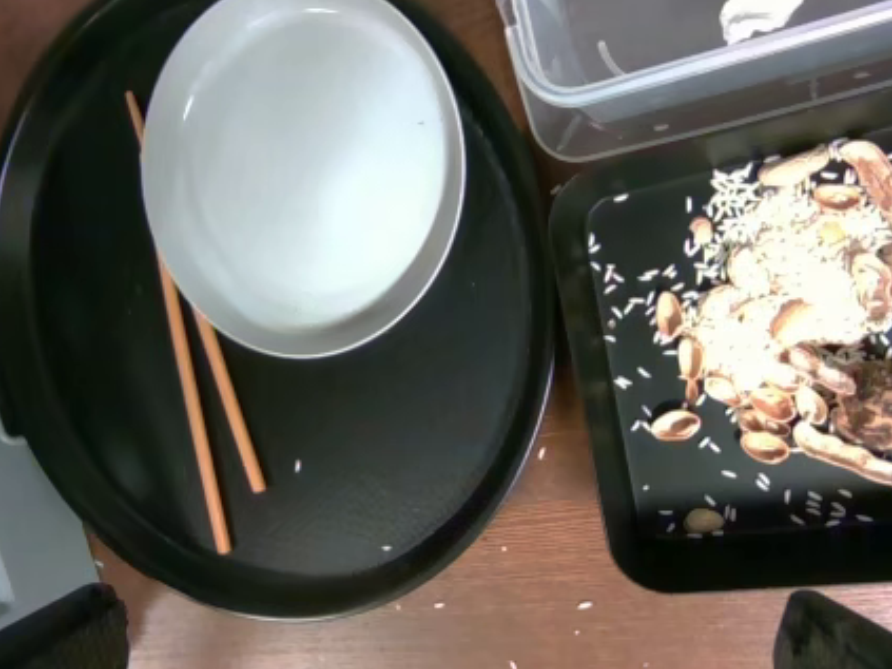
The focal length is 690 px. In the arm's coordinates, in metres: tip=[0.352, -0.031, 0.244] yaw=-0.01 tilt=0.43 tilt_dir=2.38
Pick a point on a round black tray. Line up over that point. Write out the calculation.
Round black tray: at (403, 416)
Spot straight below the gripper: (613, 375)
Gap right in the image ≈ -0.109 m
Gap up in the image ≈ -0.027 m
Image right, in the arm's axes = (cos(yaw), sin(yaw)) = (cos(-0.01), sin(-0.01)) = (1.000, -0.010)
Image up, in the arm's axes = (-sin(yaw), cos(yaw)) = (0.010, 1.000)
Move = gap right * image right + gap up * image up = -0.109 * (1.000, -0.010) + (-0.027) * (0.010, 1.000) = (-0.109, -0.026) m
Goal = tip + move = (0.352, -0.031) + (-0.109, -0.026) = (0.243, -0.057) m
Distance to move = sqrt((-0.109)^2 + (-0.026)^2) = 0.112 m
Lined up before the move (within 0.02 m)? 0.112 >= 0.02, so no
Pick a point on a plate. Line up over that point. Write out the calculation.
Plate: at (300, 171)
Spot straight below the gripper: (613, 375)
Gap right in the image ≈ -0.166 m
Gap up in the image ≈ 0.102 m
Image right, in the arm's axes = (cos(yaw), sin(yaw)) = (cos(-0.01), sin(-0.01)) = (1.000, -0.010)
Image up, in the arm's axes = (-sin(yaw), cos(yaw)) = (0.010, 1.000)
Move = gap right * image right + gap up * image up = -0.166 * (1.000, -0.010) + 0.102 * (0.010, 1.000) = (-0.165, 0.104) m
Goal = tip + move = (0.352, -0.031) + (-0.165, 0.104) = (0.187, 0.073) m
Distance to move = sqrt((-0.165)^2 + 0.104^2) = 0.195 m
Lined up before the move (within 0.02 m)? 0.195 >= 0.02, so no
